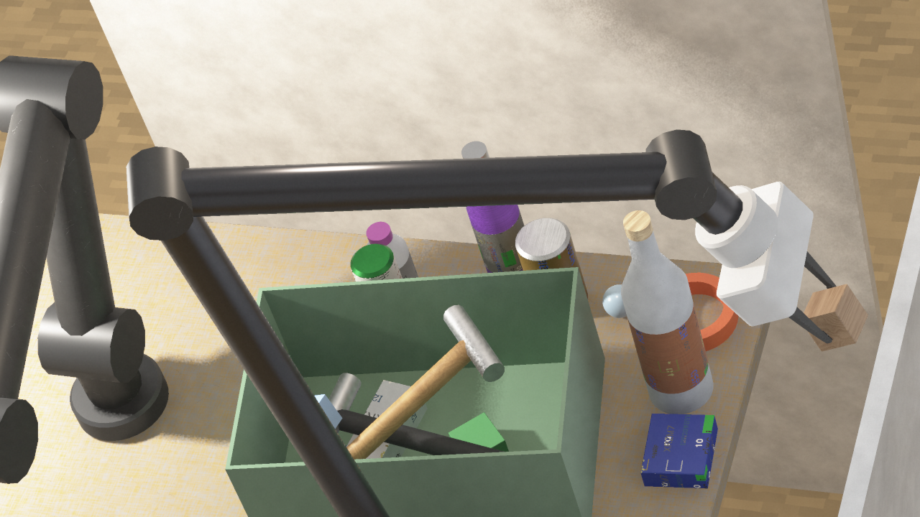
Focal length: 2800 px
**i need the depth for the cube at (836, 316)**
Approximately 2.76 m

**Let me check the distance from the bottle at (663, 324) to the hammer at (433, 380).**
Approximately 0.27 m

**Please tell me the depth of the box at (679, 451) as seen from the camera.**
Approximately 3.16 m

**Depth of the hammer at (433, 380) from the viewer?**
Approximately 3.16 m

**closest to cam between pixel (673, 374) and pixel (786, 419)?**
Pixel (673, 374)

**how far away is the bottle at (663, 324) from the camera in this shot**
Approximately 3.10 m

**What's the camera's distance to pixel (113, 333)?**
Approximately 3.28 m

